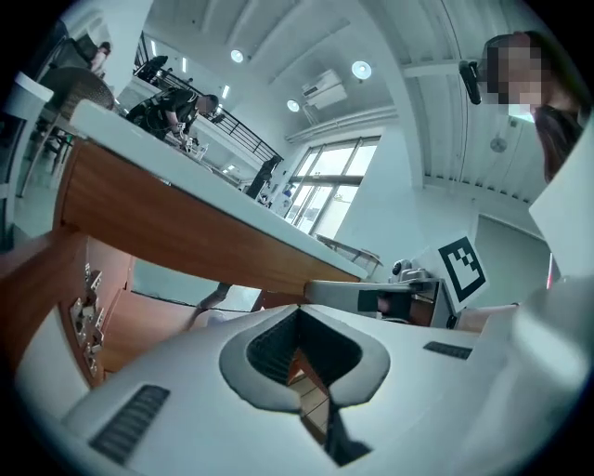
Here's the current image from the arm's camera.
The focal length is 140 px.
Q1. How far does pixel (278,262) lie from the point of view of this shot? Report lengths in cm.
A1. 18.5 centimetres.

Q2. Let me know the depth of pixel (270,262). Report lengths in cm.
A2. 17.7 centimetres.

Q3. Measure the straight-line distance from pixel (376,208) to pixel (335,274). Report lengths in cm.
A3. 268.3 centimetres.

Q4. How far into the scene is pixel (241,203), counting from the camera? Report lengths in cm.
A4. 13.1 centimetres.

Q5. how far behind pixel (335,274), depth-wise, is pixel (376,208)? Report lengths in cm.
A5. 219.2 centimetres.

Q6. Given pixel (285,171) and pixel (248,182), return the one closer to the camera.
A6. Pixel (285,171).

